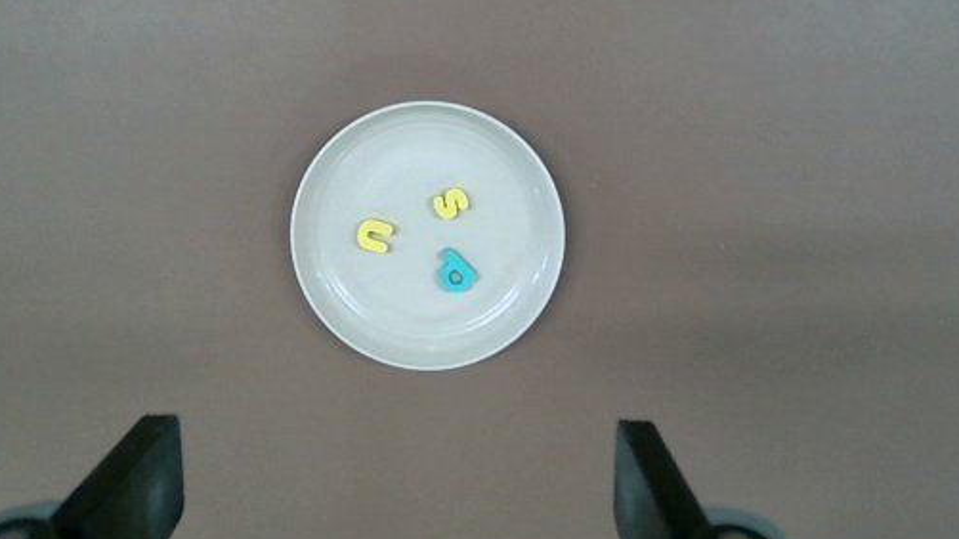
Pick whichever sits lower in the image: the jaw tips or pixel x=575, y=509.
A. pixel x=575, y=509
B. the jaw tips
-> A. pixel x=575, y=509
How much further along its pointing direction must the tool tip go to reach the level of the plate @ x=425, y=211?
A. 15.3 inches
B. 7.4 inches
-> A. 15.3 inches
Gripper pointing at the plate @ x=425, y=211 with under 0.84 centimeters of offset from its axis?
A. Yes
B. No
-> B. No
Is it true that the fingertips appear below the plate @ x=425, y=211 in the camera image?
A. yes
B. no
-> A. yes
